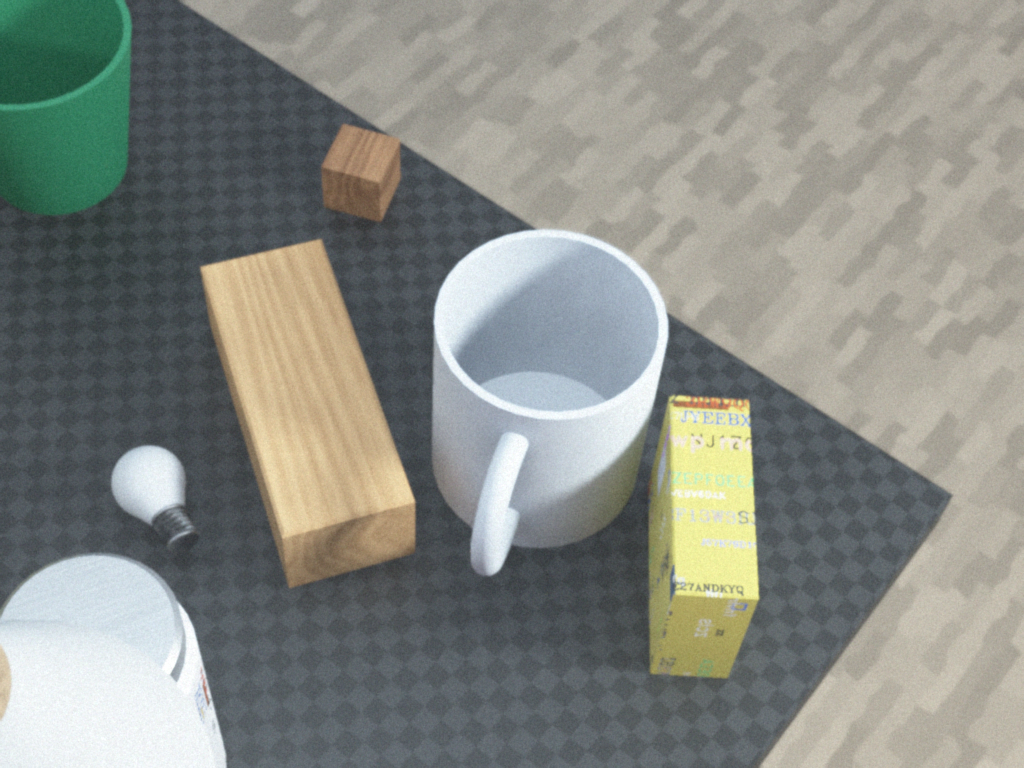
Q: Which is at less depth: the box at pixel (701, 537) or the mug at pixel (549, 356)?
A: the box
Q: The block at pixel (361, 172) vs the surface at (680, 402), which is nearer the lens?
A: the surface at (680, 402)
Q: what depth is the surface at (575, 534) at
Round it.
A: 63 centimeters
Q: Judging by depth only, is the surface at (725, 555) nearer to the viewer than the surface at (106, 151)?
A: yes
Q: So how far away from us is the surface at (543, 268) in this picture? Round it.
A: 62 centimeters
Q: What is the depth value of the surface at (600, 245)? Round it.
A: 60 centimeters
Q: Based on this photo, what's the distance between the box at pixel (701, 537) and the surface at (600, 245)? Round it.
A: 12 centimeters
